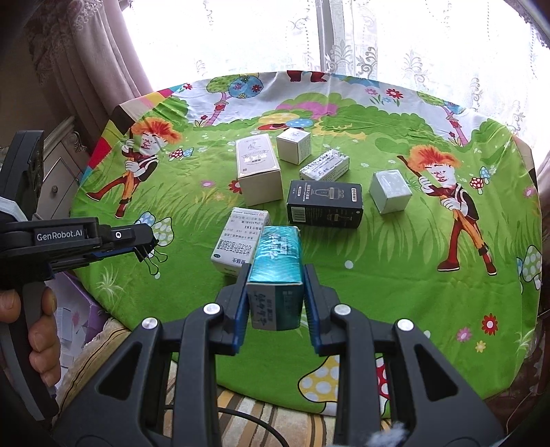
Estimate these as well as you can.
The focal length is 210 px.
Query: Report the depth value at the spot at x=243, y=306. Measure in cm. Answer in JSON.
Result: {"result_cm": 8.3}
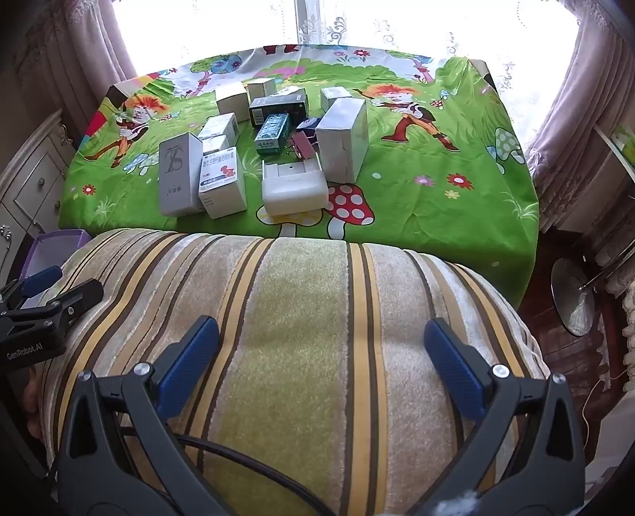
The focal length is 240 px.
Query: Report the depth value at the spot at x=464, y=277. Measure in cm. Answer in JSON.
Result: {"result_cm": 15.6}
